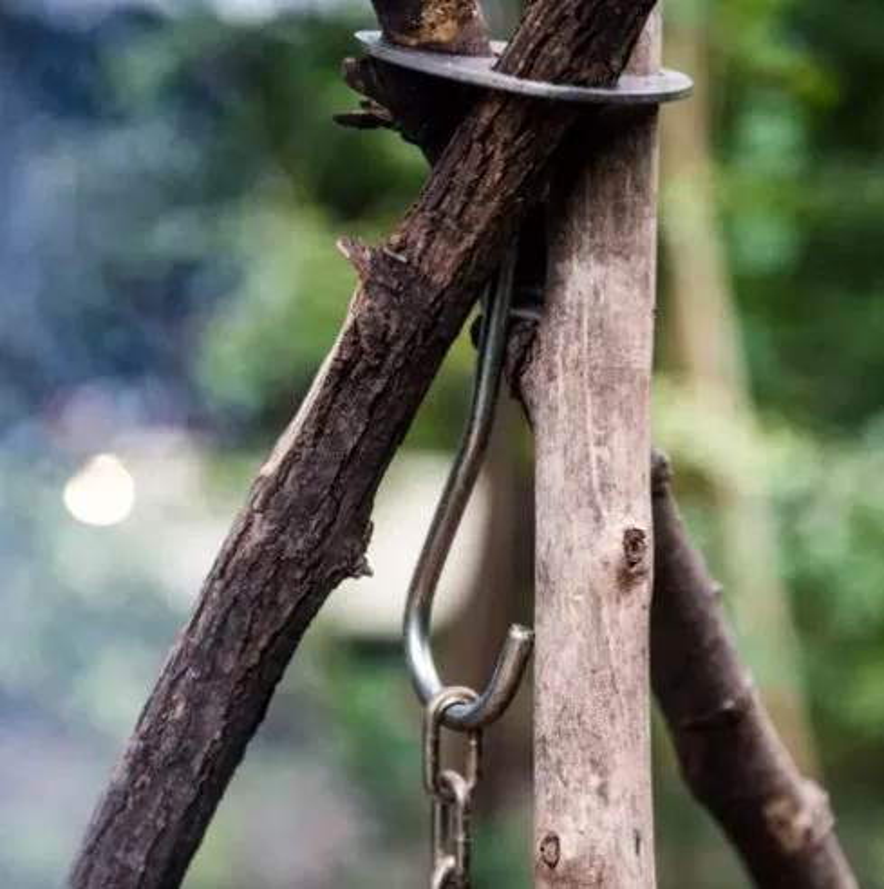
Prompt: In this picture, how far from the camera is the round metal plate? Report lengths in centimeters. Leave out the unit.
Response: 67.2

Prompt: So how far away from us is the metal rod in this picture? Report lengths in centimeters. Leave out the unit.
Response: 73.7

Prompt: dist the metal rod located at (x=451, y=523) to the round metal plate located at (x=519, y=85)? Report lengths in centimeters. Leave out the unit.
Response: 14.9

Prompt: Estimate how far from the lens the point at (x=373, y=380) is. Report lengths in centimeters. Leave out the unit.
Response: 70.6

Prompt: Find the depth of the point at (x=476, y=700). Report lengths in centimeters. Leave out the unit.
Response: 72.0

